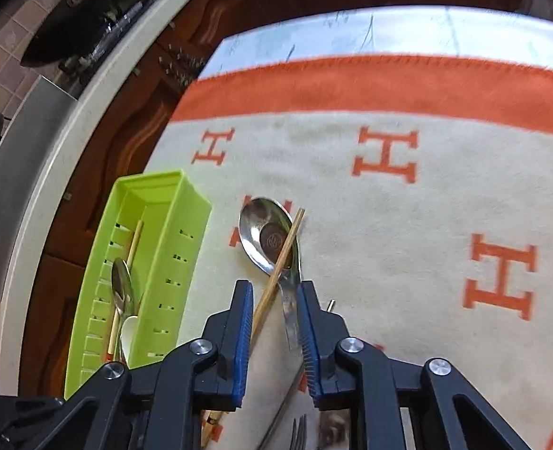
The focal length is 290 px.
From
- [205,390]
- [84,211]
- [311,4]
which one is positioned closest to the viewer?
[205,390]

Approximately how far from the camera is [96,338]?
0.834 ft

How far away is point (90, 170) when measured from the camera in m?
0.39

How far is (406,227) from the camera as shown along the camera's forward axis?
6.63 inches

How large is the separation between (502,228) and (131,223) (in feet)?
1.11

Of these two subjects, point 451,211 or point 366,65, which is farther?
point 366,65

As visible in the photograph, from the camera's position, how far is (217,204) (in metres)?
0.26

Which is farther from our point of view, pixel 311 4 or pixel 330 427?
pixel 311 4

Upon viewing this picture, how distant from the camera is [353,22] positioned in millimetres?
263

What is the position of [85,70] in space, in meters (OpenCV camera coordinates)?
(-0.367, -0.296, 0.413)

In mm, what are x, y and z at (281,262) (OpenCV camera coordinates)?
(3, 25, 195)

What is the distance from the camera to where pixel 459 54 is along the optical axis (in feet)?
0.61

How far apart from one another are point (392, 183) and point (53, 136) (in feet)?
1.57

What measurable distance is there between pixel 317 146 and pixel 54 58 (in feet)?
2.27

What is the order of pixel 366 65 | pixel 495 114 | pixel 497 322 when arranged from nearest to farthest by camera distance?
pixel 497 322, pixel 495 114, pixel 366 65

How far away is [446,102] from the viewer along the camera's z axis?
0.18 metres

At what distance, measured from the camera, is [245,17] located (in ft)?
1.95

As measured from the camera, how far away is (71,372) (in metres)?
0.22

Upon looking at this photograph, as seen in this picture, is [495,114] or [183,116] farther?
[183,116]

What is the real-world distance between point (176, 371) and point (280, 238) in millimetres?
146

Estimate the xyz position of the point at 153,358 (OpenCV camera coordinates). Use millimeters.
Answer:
(-99, 108, 202)

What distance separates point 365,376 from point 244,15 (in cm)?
77.8

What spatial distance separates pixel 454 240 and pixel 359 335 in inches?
3.17
